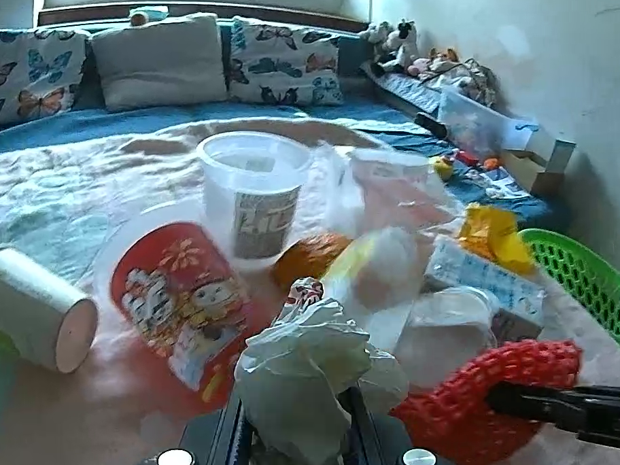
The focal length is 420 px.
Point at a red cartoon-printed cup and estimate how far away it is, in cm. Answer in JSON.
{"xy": [173, 285], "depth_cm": 22.3}
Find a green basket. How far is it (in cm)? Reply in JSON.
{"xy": [607, 295], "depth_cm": 55.1}
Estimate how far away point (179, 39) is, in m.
1.650
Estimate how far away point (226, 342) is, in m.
0.210
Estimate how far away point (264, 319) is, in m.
0.231
